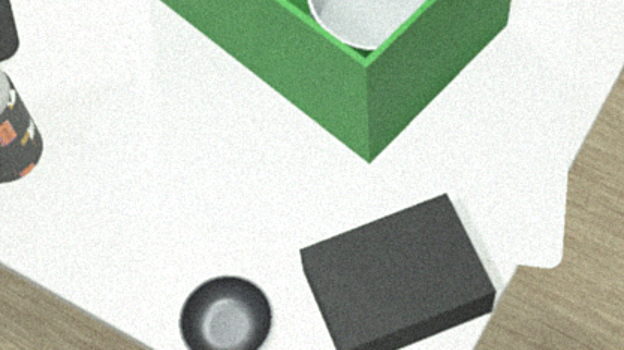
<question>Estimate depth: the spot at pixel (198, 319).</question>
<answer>~1.33 meters</answer>
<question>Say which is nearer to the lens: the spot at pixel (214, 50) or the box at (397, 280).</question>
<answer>the box at (397, 280)</answer>
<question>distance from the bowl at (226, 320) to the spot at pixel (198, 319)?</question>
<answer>~0.03 meters</answer>
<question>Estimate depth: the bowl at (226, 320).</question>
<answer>~1.33 meters</answer>
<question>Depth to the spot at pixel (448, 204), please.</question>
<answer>~1.31 meters</answer>
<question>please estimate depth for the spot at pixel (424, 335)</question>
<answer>~1.30 meters</answer>
